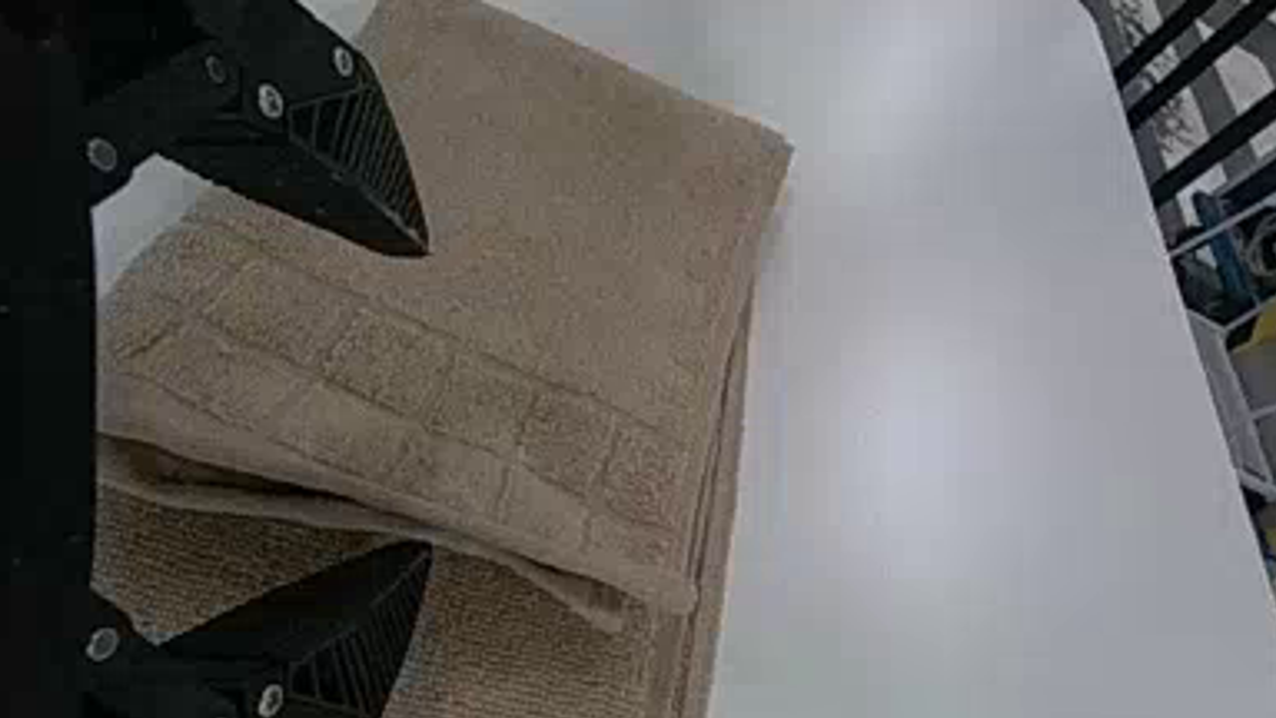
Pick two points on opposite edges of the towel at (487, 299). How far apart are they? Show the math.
Real size ~ 18.5 cm
Edges: (189, 217), (727, 366)
Apparent size = sqrt((727 - 189)**2 + (366 - 217)**2) = 558 px
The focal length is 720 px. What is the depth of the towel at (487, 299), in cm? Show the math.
Distance = focal length * real size / apparent size = 720 * 18.5 / 558 = 23.9 cm
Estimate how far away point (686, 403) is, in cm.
26.1
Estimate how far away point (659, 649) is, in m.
0.224
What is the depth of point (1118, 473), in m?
0.364
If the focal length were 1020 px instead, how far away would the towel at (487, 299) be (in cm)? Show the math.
Distance = focal length * real size / apparent size = 1020 * 18.5 / 558 = 33.8 cm
